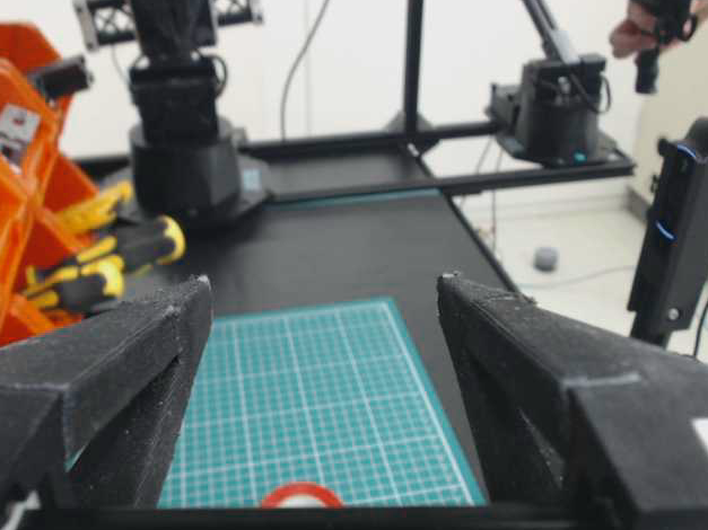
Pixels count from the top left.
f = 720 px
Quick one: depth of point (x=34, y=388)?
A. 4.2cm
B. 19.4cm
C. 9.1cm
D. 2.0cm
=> C
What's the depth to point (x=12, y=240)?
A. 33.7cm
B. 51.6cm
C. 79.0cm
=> A
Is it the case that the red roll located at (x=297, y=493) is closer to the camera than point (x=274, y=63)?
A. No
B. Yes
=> B
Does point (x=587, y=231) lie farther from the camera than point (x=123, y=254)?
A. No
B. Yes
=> B
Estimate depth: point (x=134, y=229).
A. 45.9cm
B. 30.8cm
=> A
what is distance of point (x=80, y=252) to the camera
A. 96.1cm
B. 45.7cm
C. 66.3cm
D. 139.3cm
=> B
